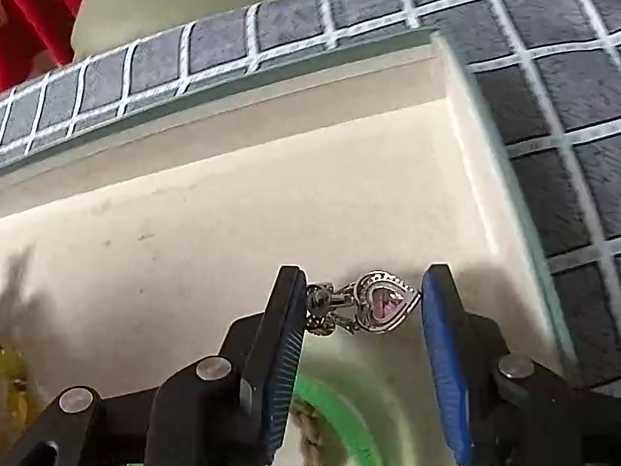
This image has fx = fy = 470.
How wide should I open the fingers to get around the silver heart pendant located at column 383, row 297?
1.7 centimeters
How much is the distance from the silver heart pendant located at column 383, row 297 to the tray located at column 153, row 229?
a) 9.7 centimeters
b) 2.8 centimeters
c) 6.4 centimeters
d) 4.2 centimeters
a
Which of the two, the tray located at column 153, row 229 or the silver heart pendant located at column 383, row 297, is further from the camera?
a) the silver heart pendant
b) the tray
b
